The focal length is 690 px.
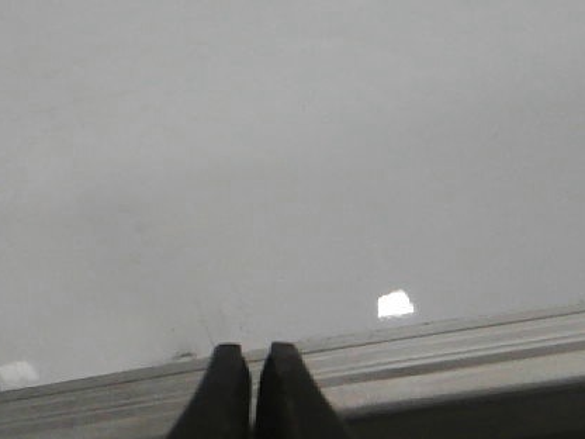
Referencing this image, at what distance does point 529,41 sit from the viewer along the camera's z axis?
0.188 m

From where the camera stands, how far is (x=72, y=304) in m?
0.195

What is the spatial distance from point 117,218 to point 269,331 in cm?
5.3

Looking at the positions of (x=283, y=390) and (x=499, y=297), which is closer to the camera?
(x=283, y=390)

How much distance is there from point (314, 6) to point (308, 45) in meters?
0.011

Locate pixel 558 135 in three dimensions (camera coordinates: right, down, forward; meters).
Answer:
(0.070, -0.022, 0.186)

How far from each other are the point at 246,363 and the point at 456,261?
0.099 metres

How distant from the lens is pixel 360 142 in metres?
0.190

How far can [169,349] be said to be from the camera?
0.193 metres

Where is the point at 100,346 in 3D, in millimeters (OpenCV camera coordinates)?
(-54, 36, 194)

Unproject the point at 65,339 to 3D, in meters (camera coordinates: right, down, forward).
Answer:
(-0.064, 0.034, 0.195)

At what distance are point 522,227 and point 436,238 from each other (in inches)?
0.87

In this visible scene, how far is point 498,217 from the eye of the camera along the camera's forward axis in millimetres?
187

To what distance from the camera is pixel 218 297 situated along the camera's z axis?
0.631 ft

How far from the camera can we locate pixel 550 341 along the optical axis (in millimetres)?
180

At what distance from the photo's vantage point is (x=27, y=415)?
18.9 cm

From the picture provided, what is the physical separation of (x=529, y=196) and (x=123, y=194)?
0.111 metres

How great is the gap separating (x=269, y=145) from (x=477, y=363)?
7.9 centimetres

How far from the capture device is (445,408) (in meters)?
0.183

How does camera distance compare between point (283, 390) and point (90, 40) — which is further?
point (90, 40)
